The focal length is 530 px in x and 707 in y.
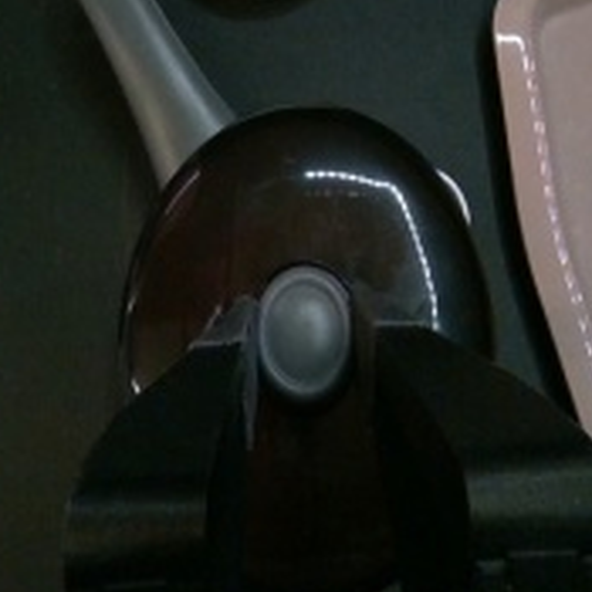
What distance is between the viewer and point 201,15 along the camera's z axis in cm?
22.2

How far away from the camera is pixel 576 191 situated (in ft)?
0.668

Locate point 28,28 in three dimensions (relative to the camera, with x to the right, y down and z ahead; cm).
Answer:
(-11.8, -8.9, 22.5)

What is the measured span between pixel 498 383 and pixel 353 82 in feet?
0.474

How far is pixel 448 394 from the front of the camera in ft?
0.299

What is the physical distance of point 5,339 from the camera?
0.687 ft

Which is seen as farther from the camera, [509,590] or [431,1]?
[431,1]

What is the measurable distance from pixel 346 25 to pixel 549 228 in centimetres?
10.0

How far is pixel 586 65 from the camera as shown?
209mm

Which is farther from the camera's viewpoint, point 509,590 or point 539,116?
point 539,116

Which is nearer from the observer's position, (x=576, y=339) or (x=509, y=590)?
(x=509, y=590)

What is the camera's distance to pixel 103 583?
7.1 centimetres

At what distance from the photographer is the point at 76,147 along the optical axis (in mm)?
218

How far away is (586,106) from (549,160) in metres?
0.027

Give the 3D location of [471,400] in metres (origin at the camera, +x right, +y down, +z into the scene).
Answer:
(0.029, 0.013, 0.089)

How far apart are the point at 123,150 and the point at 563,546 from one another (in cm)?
19.2

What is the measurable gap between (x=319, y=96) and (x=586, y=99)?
10.4 centimetres

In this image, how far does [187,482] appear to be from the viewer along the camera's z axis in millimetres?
74

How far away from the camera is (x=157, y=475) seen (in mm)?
74

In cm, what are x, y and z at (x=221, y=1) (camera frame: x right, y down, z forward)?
(-3.2, -9.5, 22.2)

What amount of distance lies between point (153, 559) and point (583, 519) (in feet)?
0.190
